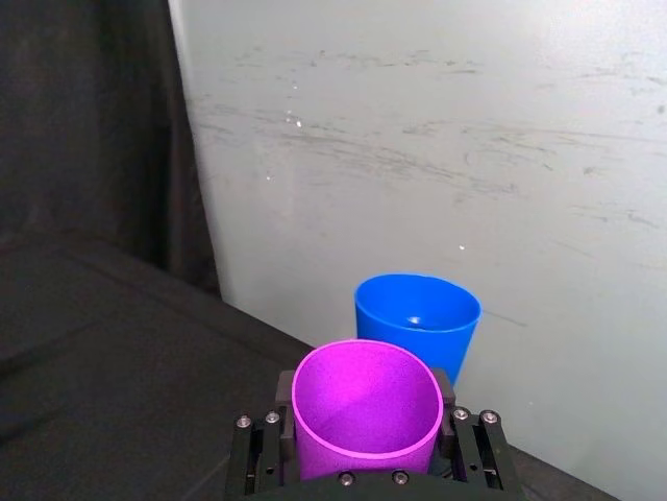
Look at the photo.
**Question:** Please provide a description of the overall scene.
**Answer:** A black gripper at the bottom of the view holds a bright magenta cup, with a blue cup just beyond it. A scuffed grey panel fills much of the background, and dark fabric covers the left side and the surface below.

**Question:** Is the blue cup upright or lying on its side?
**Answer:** The blue cup is upright.

**Question:** What's the distance to the blue cup at (x=416, y=311) from the camera position?
**Answer:** 23.2 cm.

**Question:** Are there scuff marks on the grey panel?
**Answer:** Yes, there are.

